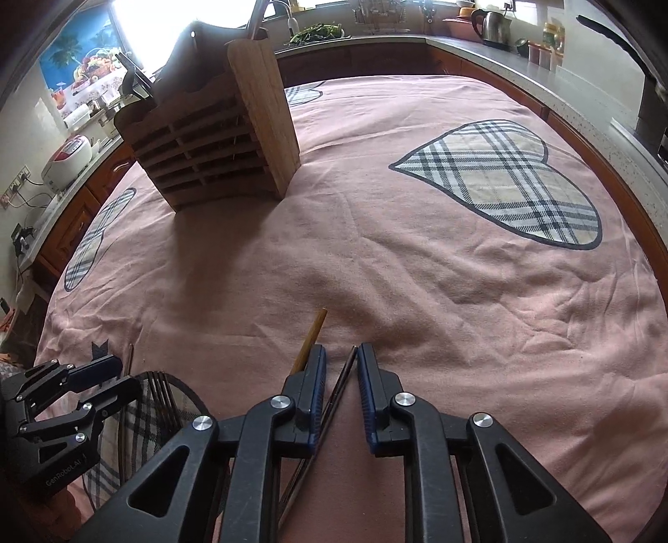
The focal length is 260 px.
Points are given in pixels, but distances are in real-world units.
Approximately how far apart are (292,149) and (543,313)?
0.235m

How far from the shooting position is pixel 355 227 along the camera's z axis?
170 millimetres

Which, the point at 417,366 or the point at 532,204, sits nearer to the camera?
the point at 417,366

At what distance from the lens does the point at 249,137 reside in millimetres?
156

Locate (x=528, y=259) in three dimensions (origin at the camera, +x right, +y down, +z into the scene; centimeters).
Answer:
(12.1, -1.7, 13.2)

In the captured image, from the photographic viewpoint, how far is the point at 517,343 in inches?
4.21

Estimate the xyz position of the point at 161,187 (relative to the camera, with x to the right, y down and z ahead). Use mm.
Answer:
(-185, -103, 206)

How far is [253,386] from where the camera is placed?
0.123 metres

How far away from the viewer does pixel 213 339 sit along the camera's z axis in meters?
0.142

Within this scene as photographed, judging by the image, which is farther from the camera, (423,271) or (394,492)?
(423,271)

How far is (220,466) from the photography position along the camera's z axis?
53 mm

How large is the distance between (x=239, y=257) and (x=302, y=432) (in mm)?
140

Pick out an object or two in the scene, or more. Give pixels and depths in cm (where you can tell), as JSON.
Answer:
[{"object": "rice cooker", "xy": [69, 161]}, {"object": "kettle", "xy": [488, 21]}, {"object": "wooden chopstick", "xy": [311, 334], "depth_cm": 13.1}, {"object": "dark metal chopstick", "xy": [340, 384], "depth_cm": 11.7}]

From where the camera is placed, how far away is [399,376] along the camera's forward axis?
114 mm

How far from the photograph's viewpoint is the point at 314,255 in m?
0.163

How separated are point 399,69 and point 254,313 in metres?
1.303

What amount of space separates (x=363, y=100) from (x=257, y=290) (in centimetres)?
32.9

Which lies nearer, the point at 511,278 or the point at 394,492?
the point at 394,492
